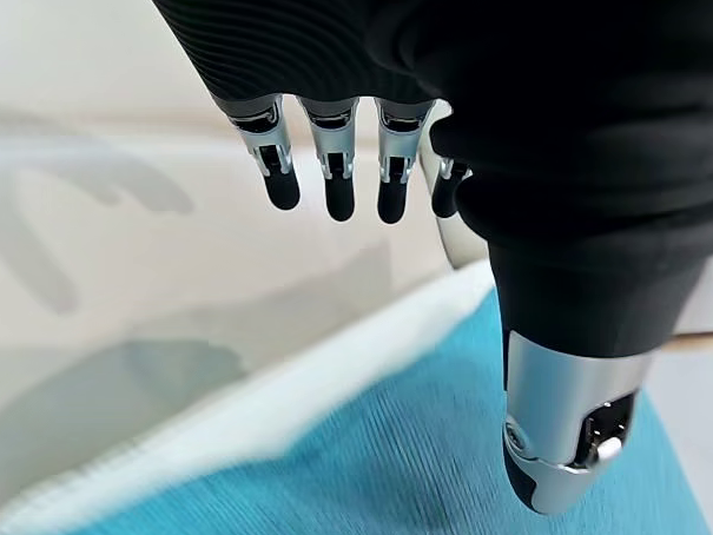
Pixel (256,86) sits 92 mm from the camera.
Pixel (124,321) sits 197 mm from the camera.
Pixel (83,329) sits 183 mm from the camera.
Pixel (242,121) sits 130 mm from the camera.
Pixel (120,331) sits 195 mm from the camera.
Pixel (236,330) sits 242 mm from the camera.
